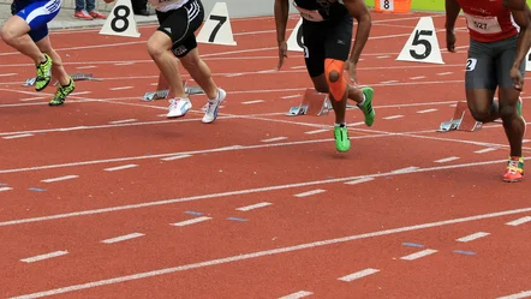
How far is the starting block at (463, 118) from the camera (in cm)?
1125.0
